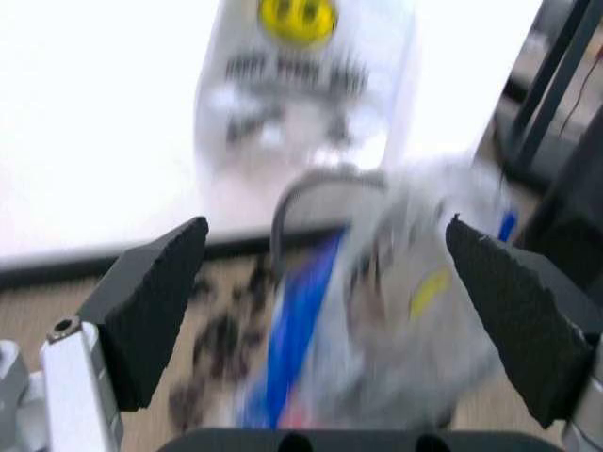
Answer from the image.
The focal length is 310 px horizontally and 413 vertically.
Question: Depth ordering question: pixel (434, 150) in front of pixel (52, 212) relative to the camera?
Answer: No.

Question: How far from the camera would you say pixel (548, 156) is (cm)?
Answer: Approximately 108.4 centimetres.

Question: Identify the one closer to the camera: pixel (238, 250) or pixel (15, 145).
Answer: Pixel (15, 145).

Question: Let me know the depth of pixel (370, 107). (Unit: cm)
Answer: Approximately 47.3 centimetres.

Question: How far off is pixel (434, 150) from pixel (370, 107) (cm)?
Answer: Approximately 28.1 centimetres.

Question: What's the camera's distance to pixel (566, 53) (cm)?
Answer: Approximately 100.8 centimetres.

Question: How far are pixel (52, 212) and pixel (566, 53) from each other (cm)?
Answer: Approximately 143.0 centimetres.

